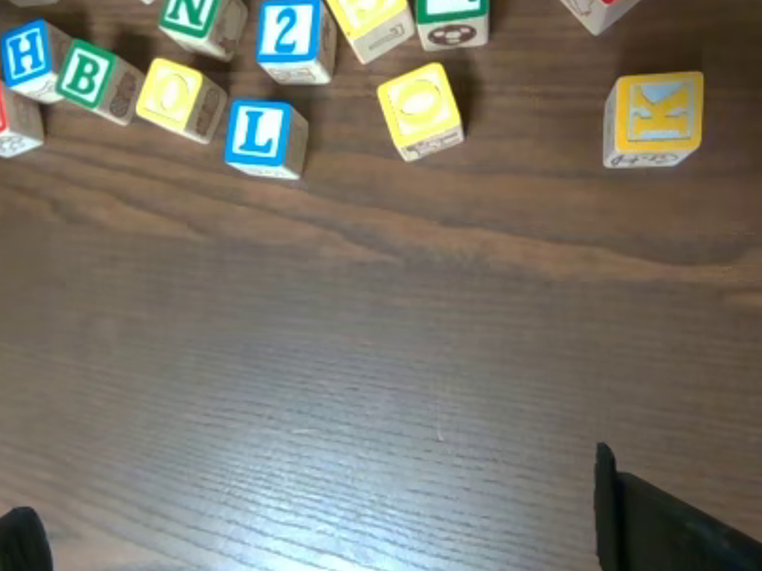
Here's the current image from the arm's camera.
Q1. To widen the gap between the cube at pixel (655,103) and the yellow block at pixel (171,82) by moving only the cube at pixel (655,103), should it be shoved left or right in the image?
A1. right

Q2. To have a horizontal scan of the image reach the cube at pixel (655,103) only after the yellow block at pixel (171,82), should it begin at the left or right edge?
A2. left

